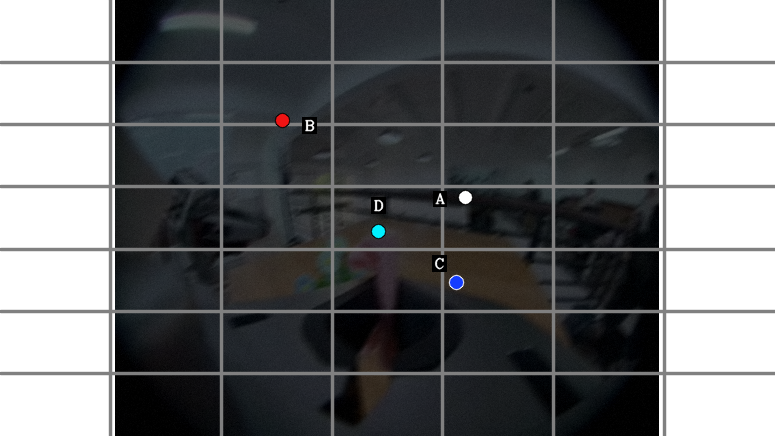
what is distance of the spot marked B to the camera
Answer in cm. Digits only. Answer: 160.9
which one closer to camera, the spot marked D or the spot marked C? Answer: spot marked C
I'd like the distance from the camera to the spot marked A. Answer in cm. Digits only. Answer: 80.7
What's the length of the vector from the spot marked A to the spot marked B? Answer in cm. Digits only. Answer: 300.0
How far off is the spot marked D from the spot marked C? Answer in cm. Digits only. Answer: 50.5
